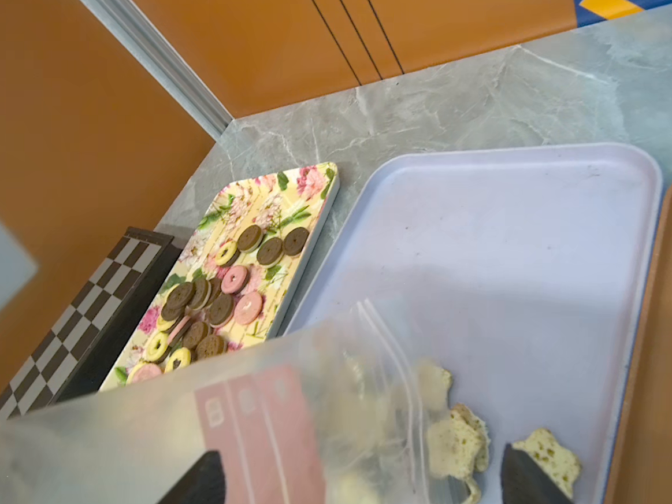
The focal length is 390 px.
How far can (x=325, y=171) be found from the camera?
0.419 meters

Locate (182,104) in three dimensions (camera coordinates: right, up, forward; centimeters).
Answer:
(-27.8, 25.1, 73.4)

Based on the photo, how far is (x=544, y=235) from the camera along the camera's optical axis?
24.0 centimetres

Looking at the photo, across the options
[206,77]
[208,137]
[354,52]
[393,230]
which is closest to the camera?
[393,230]

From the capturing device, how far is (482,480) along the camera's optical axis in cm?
18.9

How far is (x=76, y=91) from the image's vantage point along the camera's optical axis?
0.620 metres

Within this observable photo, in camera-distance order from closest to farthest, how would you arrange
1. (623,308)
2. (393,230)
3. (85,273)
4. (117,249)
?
(623,308) → (393,230) → (117,249) → (85,273)

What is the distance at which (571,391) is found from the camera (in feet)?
0.611

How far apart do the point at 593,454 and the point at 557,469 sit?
1.7 centimetres

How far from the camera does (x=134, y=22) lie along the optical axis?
64.5 cm

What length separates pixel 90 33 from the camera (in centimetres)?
62.8

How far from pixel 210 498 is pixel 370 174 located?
331mm

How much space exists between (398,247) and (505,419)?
144 millimetres

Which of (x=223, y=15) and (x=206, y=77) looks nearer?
(x=223, y=15)

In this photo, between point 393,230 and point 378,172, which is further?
point 378,172

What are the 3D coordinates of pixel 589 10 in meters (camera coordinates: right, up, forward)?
(0.238, 0.210, 0.344)

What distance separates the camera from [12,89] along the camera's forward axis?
569 millimetres

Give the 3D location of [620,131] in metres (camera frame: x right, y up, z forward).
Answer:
(0.195, 0.077, 0.251)

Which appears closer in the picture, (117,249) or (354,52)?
(354,52)

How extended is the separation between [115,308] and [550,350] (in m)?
0.448

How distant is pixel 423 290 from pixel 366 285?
0.051 metres

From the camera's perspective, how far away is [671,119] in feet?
0.772
